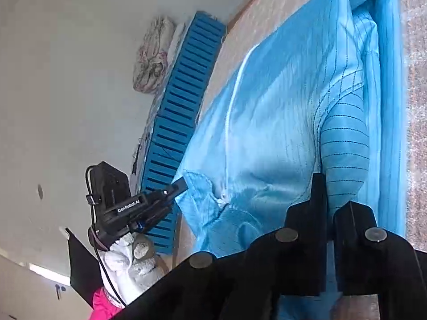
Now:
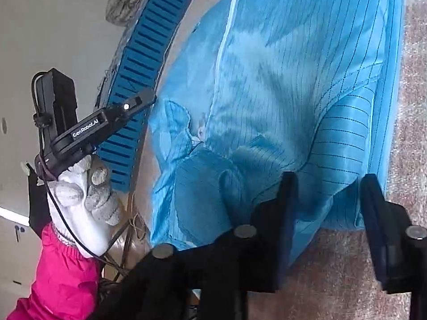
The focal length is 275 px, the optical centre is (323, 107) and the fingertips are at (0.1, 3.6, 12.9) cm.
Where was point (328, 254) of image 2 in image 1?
[357, 319]
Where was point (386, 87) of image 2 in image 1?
[391, 146]
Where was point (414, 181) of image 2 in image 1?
out of view
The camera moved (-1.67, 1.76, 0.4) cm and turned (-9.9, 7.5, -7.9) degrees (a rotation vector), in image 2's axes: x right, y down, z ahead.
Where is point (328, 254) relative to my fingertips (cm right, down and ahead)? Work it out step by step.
Same point in image 1: (357, 319)
Lens distortion: large, but it mostly cancels out here
Without the rotation = (357, 319) rotated by (9.9, -7.5, 7.9) degrees = (296, 251)
Parallax in x = 296 - 328 = -32 px
Pixels from centre = 296 - 323 = -27 px
Depth = (focal length * move right - pixels from centre * move ahead) / parallax = (275 * (-1.67) - (-27) * 0.4) / (-32) = (-459.25 - (-10.8)) / (-32) = -448.45 / (-32) = 14.0 cm
Right of the camera ≈ 0.3 cm
Down from the camera ≈ 8.3 cm
From the fingertips = (right, down, depth) - fingertips = (0.3, 8.3, 14.0) - (0.1, 3.6, 12.9) = (0.2, 4.7, 1.1) cm
If I closed now, would that point be between the fingertips? no
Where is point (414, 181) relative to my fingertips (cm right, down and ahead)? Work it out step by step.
Same point in image 1: out of view, so can't triangulate
Estimated depth ≈ 13.1 cm
Right of the camera ≈ 4.7 cm
Down from the camera ≈ 3.8 cm
From the fingertips = (right, down, depth) - fingertips = (4.7, 3.8, 13.1) - (0.1, 3.6, 12.9) = (4.6, 0.2, 0.2) cm
If I closed now, would that point be between the fingertips? maybe
